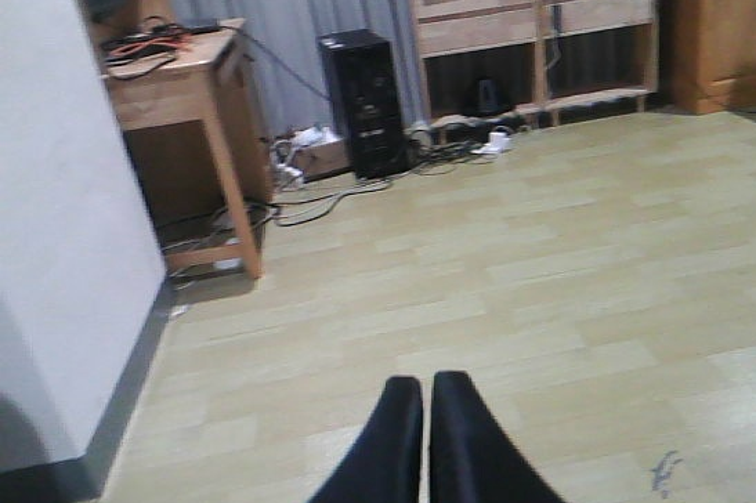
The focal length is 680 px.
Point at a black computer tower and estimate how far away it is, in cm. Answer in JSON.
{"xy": [362, 101], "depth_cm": 294.8}
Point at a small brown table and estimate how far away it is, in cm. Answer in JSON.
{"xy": [187, 64], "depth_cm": 203.5}
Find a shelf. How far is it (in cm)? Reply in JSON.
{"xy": [532, 24], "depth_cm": 321.9}
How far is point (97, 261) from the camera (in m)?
1.671
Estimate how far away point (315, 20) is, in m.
3.456
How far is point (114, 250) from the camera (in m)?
1.790
